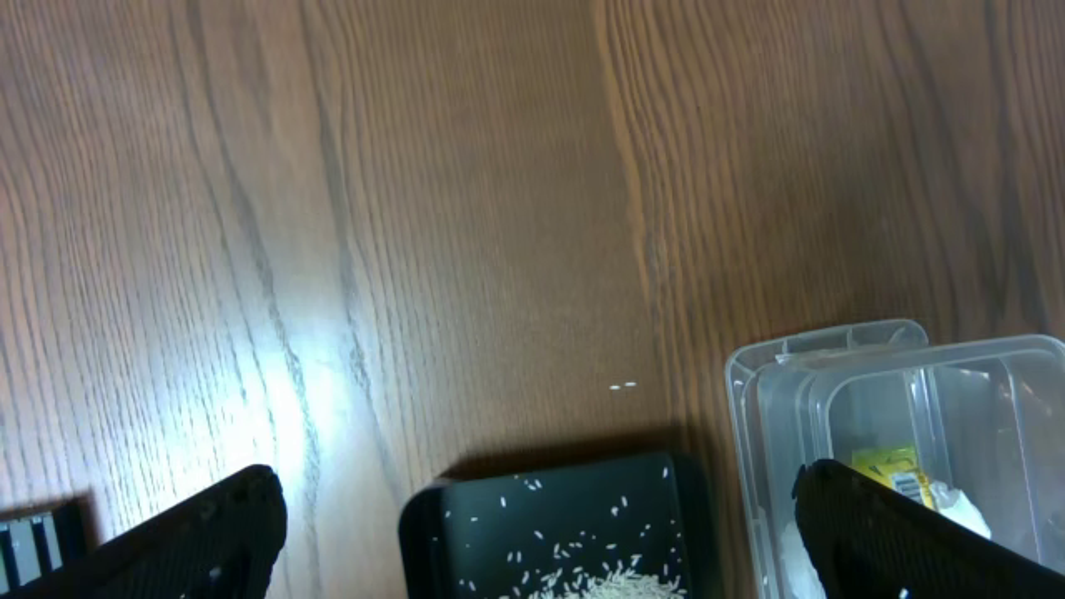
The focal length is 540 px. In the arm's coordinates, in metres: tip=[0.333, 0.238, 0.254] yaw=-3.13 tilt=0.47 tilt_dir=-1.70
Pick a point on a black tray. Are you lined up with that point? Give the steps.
Black tray: pixel (563, 499)
Spot straight below the gripper: (504, 355)
Gap right in the image: about 0.041 m
Gap up in the image: about -0.096 m
Image right, in the arm's axes = (cos(yaw), sin(yaw)) = (cos(-3.13), sin(-3.13)) = (-1.000, -0.012)
Image up, in the arm's axes = (-sin(yaw), cos(yaw)) = (0.012, -1.000)
Move = gap right * image right + gap up * image up = 0.041 * (-1.000, -0.012) + (-0.096) * (0.012, -1.000) = (-0.042, 0.096) m
Goal = tip + move = (0.333, 0.238) + (-0.042, 0.096) = (0.291, 0.334) m
Length of the move = sqrt((-0.042)^2 + 0.096^2) = 0.105 m
Lined up (within 0.02 m)? 0.105 >= 0.02, so no
